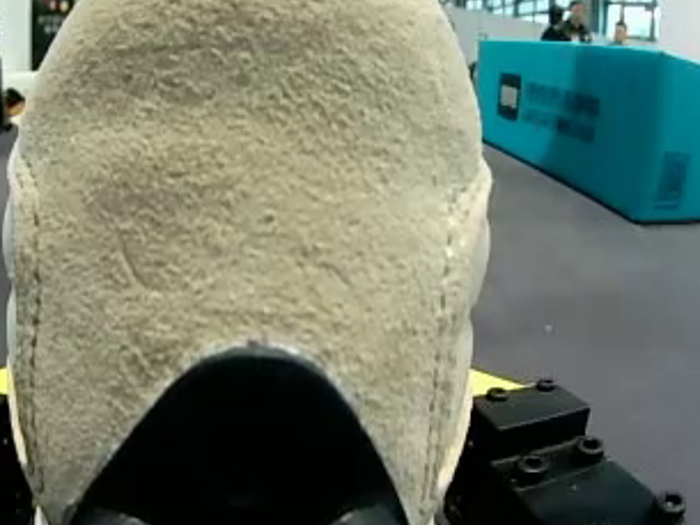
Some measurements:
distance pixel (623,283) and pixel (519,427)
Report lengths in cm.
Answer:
22.5
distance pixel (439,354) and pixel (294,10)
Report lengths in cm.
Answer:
5.1
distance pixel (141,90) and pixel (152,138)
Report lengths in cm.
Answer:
0.7
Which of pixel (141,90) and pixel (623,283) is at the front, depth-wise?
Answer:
pixel (141,90)
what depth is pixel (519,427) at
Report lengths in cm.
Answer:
7.8
